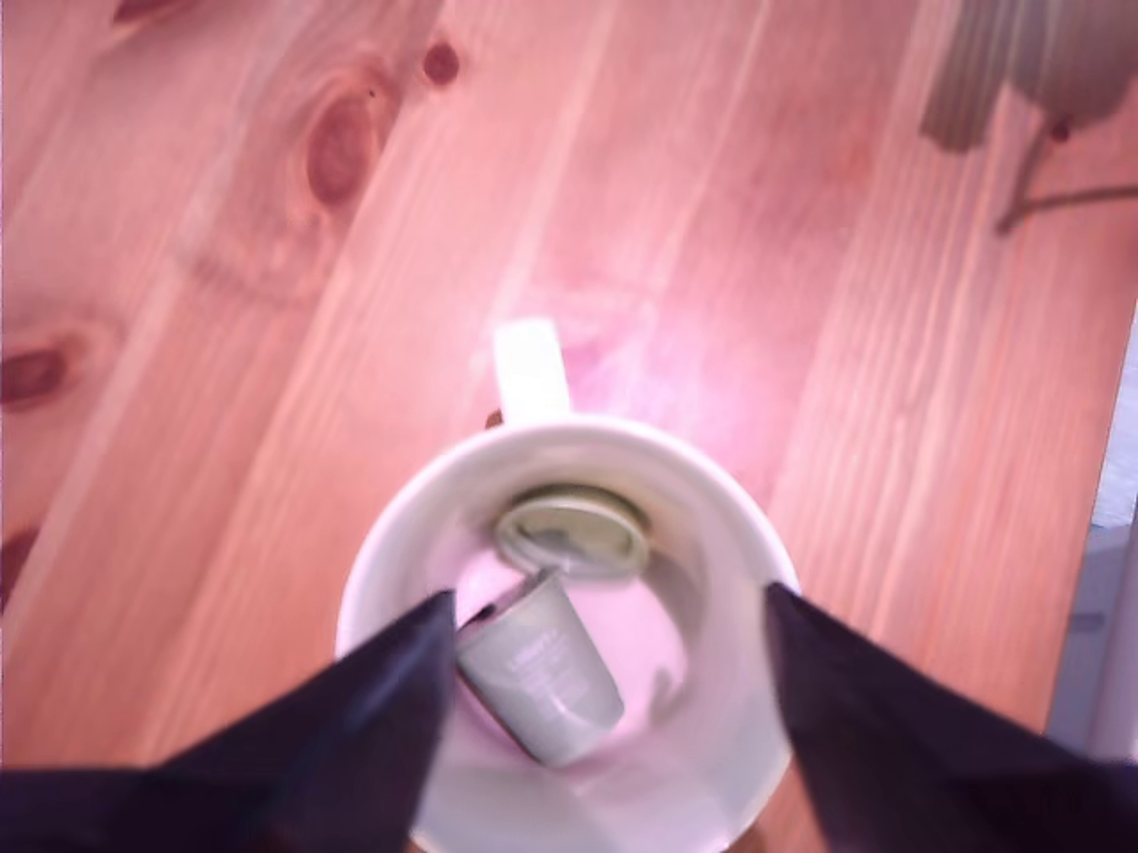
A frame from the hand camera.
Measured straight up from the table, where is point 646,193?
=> It's 0.0 cm up.
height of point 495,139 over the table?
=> It's 0.0 cm up.
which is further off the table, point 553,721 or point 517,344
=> It's point 517,344.
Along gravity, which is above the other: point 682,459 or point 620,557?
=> Point 682,459 is higher.
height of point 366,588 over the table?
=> It's 7.8 cm up.
